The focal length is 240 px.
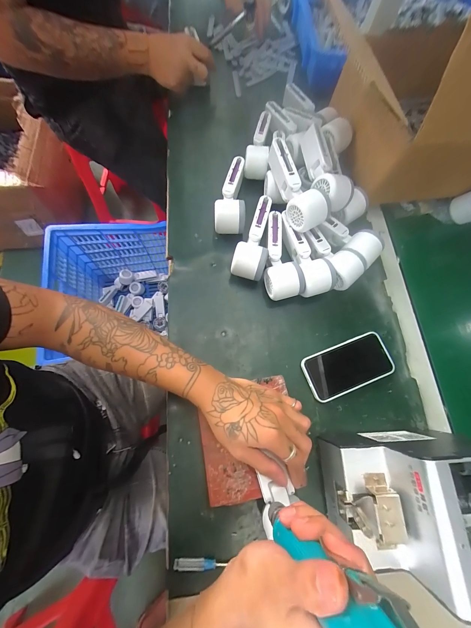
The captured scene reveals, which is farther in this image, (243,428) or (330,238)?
(330,238)

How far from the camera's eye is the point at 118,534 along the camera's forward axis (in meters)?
0.432

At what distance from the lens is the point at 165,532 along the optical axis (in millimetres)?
464

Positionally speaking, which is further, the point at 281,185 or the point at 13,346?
the point at 281,185

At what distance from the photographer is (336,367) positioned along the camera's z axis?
40.0 cm

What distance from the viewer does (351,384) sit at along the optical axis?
395 mm

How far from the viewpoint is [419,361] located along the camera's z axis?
416mm

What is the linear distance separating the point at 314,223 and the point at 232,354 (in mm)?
263

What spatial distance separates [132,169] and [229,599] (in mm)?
907

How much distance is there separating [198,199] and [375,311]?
39.8cm

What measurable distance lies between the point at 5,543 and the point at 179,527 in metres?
0.193

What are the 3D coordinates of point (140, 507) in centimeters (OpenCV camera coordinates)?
(-18.0, 36.5, 46.1)

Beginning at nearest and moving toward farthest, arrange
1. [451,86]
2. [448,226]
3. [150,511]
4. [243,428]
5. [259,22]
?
1. [243,428]
2. [451,86]
3. [150,511]
4. [448,226]
5. [259,22]

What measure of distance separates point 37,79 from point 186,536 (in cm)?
96.7

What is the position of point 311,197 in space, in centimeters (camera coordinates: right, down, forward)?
(12.5, -19.2, 40.0)

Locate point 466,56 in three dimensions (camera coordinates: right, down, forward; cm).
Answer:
(28.9, -32.1, 30.4)

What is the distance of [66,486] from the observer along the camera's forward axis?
32.4cm

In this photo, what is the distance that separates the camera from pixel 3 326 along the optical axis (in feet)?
0.838

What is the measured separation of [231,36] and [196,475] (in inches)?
36.71

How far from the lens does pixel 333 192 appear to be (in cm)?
40.7

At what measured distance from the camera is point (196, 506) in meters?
0.342

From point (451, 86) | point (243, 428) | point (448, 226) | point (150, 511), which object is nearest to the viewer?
point (243, 428)

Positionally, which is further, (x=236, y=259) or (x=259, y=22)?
(x=259, y=22)
